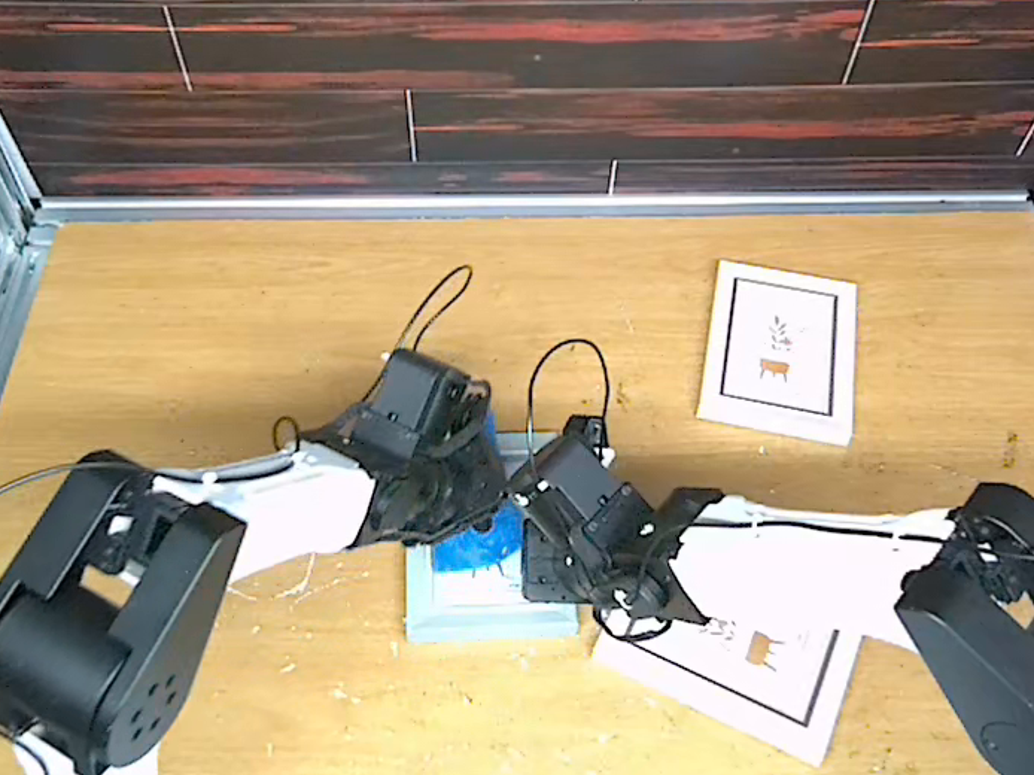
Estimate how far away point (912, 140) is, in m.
1.198
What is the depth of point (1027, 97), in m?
1.157
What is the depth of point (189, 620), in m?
0.511
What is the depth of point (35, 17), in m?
1.058
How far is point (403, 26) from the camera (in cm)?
106.3
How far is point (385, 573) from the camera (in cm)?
94.6
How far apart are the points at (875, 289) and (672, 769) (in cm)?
55.1
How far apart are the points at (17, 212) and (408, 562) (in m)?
0.647
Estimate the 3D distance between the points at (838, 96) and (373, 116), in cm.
48.9
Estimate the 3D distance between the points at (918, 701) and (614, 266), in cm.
52.0
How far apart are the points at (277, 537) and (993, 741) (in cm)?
37.8
